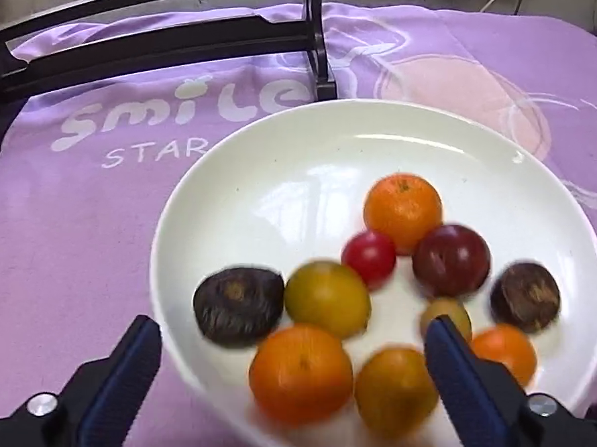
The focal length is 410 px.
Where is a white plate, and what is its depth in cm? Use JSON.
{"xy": [277, 196], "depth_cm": 26.7}
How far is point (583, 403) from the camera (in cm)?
16.7
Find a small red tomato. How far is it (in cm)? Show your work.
Position in the image: (370, 250)
Edges: (353, 238), (390, 274)
Size in pixels = sqrt((390 - 353)^2 + (274 - 238)^2) = 52 px
Real size: about 2.7 cm
Distance from the camera = focal length * real size / size in pixels = 410 * 2.7 / 52 = 21.3 cm
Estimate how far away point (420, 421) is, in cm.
14.7
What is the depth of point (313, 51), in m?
0.341
